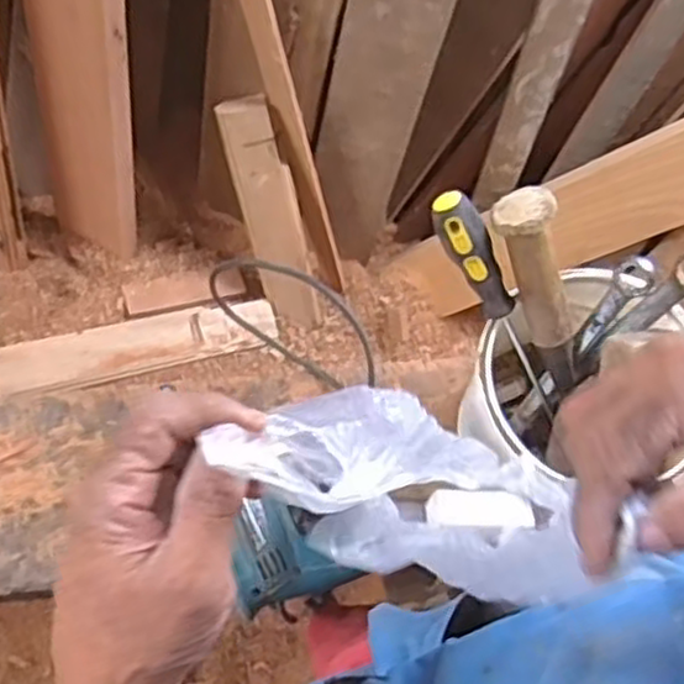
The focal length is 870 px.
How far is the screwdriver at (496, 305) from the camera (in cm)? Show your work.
Opposite edges: (433, 200), (552, 415)
Physical span parallel to the image plane ≈ 18.6 cm
Span in pixels = sqrt((552 - 433)^2 + (415 - 200)^2) = 246 px
Distance = focal length * physical span / span in pixels = 870 * 18.6 / 246 = 65.8 cm
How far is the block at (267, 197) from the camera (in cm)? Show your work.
Opposite edges: (239, 99), (305, 327)
Physical span parallel to the image plane ≈ 30.9 cm
Span in pixels = sqrt((305 - 239)^2 + (327 - 99)^2) = 237 px
Distance = focal length * physical span / span in pixels = 870 * 30.9 / 237 = 113.4 cm
